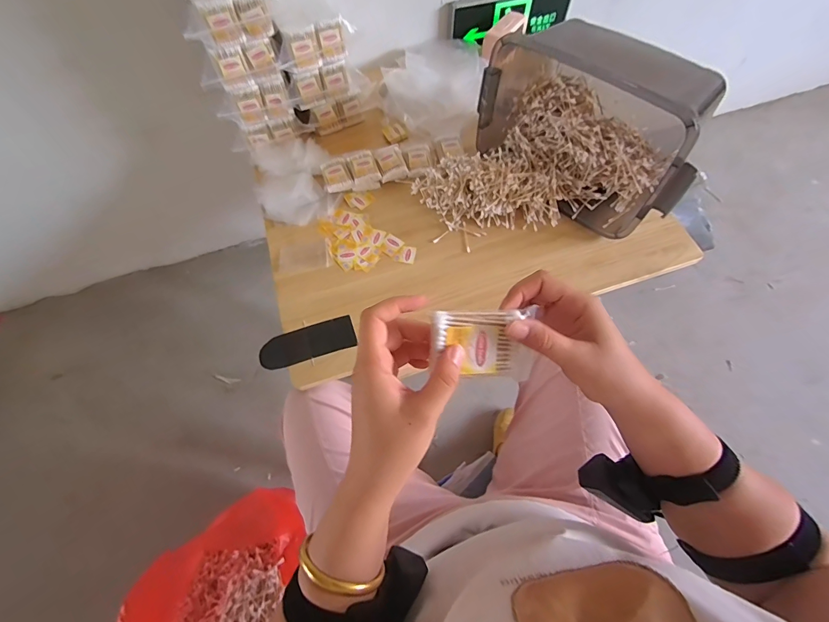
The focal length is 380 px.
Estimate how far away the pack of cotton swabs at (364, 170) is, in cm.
81.4
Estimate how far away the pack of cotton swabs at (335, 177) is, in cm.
80.9
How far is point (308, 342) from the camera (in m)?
0.663
